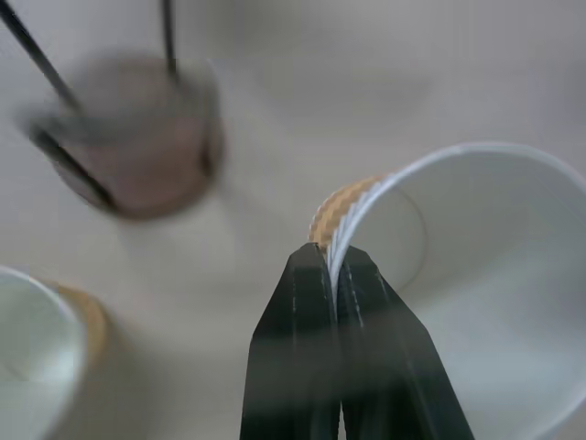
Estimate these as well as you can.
Find the depth of the spot at (x=41, y=184). Answer in centimeters. Reply in plain English.
20.6 centimeters or so.

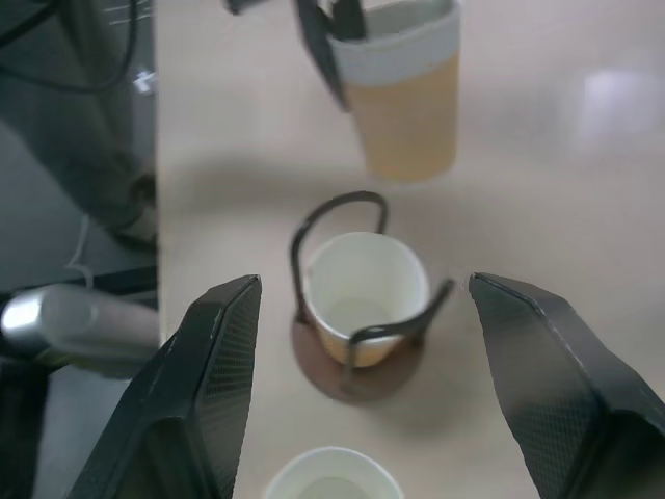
Find the depth of the spot at (x=398, y=324). Answer in centimeters. Reply in plain English.
20.7 centimeters or so.

